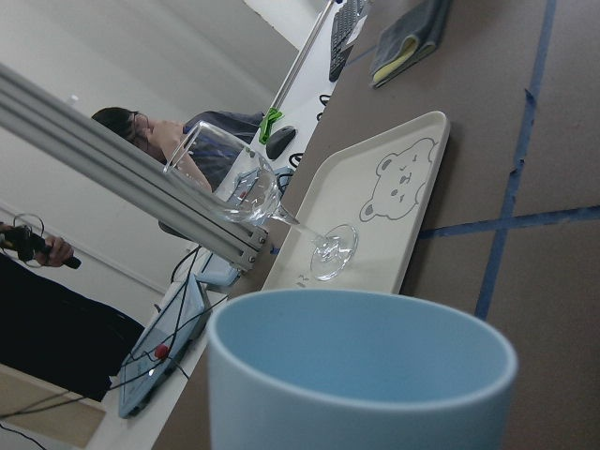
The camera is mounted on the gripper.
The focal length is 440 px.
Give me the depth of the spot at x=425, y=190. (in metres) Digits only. 0.401
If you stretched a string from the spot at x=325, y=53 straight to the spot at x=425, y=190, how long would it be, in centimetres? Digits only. 104.7
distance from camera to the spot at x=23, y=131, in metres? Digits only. 0.496
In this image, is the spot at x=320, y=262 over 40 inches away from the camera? Nope.
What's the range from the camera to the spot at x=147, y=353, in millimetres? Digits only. 979
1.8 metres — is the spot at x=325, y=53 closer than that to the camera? Yep.
